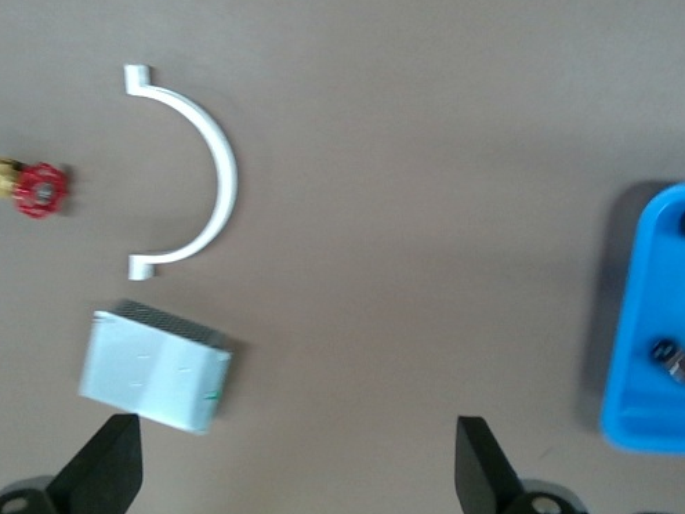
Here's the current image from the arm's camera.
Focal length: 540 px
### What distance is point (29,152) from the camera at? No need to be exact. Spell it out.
fifty centimetres

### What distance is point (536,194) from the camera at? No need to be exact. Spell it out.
forty-nine centimetres

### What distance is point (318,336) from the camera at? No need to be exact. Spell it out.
fifty-four centimetres

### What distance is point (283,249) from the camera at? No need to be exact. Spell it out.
fifty-two centimetres

